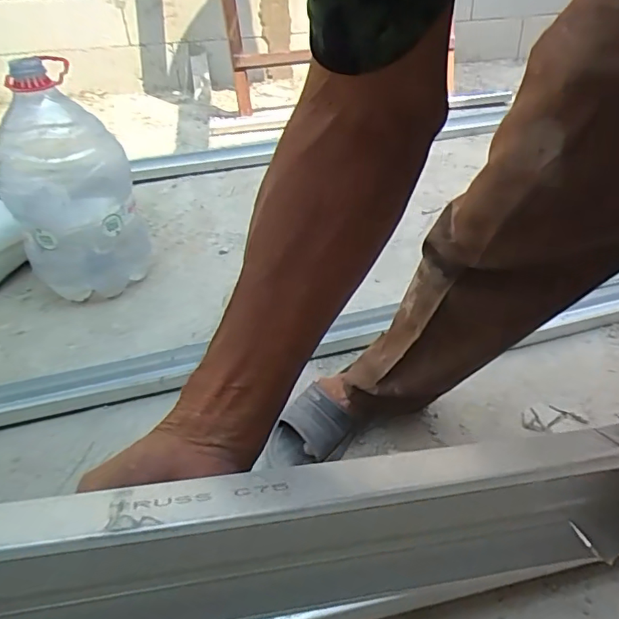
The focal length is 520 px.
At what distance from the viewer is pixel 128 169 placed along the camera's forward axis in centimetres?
114.5

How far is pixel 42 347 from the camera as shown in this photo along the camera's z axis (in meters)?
1.077

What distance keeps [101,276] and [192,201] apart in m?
0.432

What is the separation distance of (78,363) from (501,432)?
0.787 metres

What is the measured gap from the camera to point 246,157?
183.1cm

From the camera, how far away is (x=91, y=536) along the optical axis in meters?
0.246

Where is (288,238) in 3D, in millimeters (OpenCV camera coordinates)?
(-12, -41, 300)

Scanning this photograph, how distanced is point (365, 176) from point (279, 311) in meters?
0.094

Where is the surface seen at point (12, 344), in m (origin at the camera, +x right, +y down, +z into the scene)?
(-0.598, 0.069, 1.093)

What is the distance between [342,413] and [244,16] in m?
2.192

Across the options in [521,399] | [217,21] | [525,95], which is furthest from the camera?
[217,21]

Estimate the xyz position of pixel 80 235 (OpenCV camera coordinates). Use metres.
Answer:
(-0.534, -0.174, 1.246)

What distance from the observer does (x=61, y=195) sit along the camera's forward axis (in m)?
1.224

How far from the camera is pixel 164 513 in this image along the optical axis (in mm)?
258

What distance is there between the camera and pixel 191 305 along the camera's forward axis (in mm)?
1174

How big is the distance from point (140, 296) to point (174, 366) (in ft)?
0.842

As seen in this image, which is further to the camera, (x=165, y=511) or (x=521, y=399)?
(x=521, y=399)

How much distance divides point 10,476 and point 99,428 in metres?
0.138

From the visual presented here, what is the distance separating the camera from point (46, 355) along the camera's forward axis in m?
1.062

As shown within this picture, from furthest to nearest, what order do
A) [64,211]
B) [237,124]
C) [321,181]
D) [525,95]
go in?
1. [237,124]
2. [64,211]
3. [525,95]
4. [321,181]

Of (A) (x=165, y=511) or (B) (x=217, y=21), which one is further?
(B) (x=217, y=21)

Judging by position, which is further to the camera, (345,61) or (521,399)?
(521,399)

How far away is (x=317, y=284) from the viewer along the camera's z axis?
304 millimetres
